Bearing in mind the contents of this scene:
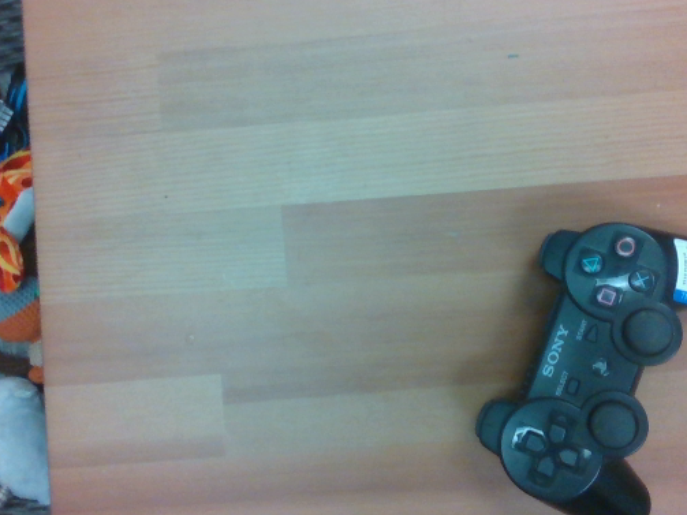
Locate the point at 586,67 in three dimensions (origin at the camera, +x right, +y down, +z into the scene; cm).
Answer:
(12.9, -10.1, 44.0)

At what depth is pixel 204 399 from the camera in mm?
447

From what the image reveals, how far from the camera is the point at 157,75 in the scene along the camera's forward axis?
447mm

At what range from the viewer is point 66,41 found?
448mm

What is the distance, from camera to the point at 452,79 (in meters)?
0.442

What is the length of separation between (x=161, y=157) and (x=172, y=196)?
0.022 m

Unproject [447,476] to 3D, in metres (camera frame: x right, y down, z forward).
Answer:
(0.055, 0.115, 0.443)

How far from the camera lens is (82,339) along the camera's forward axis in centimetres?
44.9

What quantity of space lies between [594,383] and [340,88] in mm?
198

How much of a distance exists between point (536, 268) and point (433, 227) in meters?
0.058

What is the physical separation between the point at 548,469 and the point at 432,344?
0.288 ft

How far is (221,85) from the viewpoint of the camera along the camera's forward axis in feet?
1.463

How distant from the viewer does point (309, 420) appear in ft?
1.461

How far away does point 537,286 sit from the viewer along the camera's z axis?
1.446 ft

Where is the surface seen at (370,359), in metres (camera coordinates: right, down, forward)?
(0.015, 0.055, 0.444)

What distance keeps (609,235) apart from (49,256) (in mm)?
290

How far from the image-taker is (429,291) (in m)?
0.443

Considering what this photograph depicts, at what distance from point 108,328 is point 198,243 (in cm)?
6.7
